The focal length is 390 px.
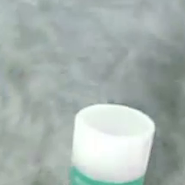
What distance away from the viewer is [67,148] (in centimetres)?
16.0

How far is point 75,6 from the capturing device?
0.154 m

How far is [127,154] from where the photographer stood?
112 mm

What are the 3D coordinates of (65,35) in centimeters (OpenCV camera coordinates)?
(-1.0, -2.2, 15.5)

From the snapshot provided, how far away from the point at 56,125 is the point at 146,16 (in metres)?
0.055

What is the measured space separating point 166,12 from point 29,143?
74 millimetres

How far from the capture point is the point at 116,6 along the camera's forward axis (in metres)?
0.153

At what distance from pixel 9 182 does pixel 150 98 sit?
0.220 feet

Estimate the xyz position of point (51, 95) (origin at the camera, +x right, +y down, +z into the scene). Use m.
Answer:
(-0.016, 0.001, 0.158)

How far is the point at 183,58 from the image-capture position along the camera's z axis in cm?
15.3

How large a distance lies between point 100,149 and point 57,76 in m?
0.053

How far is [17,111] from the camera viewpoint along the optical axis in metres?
0.159

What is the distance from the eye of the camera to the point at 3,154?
6.34 inches

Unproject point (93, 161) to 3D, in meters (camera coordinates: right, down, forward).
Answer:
(0.000, 0.020, 0.114)

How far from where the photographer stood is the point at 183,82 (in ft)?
0.506

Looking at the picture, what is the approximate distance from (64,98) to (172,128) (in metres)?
0.045

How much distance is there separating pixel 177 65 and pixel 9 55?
0.213 ft

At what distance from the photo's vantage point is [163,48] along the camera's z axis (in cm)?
15.3
